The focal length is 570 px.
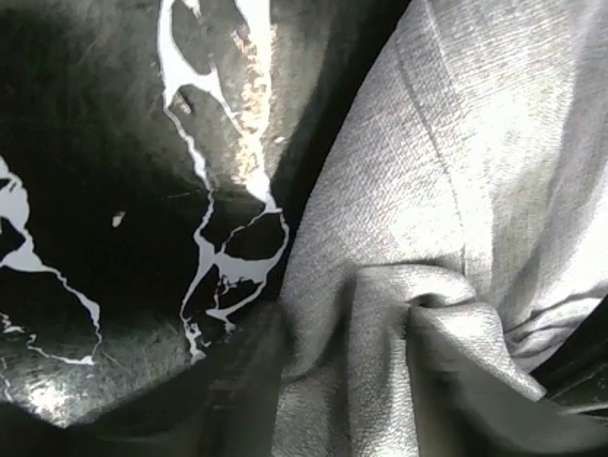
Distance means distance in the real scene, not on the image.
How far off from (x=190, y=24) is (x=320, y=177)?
4.8cm

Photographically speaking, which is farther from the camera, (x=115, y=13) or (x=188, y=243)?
(x=188, y=243)

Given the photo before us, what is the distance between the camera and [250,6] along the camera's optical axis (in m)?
0.114

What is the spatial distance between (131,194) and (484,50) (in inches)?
3.38

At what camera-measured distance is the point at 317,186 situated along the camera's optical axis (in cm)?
14.1

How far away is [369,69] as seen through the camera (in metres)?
0.139

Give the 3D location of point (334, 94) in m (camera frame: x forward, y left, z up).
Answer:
(0.135, -0.007, 0.032)

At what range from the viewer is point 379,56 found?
0.451 feet

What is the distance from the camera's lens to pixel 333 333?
14.4cm

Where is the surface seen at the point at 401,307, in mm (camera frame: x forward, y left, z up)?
(138, -24, -19)

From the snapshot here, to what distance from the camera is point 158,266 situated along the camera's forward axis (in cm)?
12.7

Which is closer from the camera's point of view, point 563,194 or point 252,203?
point 252,203

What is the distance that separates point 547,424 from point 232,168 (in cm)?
8.3

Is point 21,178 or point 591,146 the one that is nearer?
point 21,178

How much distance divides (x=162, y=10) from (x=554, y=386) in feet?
0.588

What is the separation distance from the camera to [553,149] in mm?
169

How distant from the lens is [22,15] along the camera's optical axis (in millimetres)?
93
